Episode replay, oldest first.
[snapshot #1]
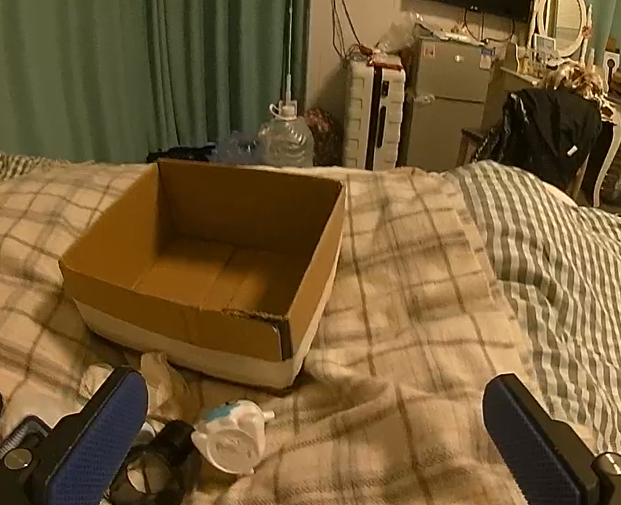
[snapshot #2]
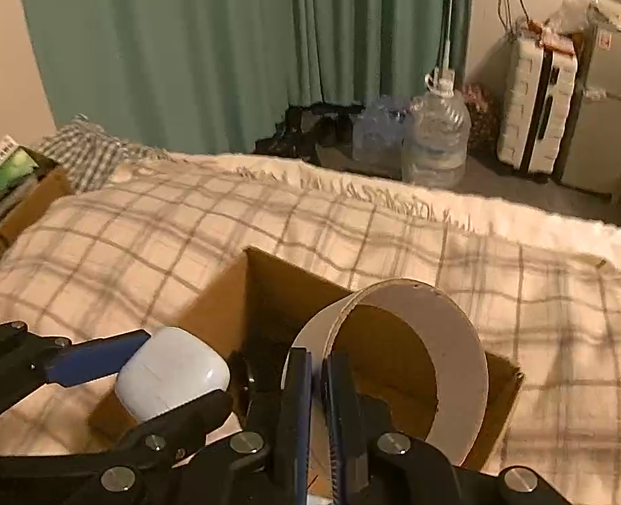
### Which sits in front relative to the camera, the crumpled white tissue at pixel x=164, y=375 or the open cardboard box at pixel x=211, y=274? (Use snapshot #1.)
the crumpled white tissue

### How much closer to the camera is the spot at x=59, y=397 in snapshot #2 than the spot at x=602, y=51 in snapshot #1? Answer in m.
1.630 m

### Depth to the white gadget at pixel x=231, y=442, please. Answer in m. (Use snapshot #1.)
0.260 m

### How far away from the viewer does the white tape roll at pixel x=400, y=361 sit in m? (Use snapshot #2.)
0.297 m

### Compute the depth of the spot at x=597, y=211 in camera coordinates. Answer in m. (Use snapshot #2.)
1.536 m

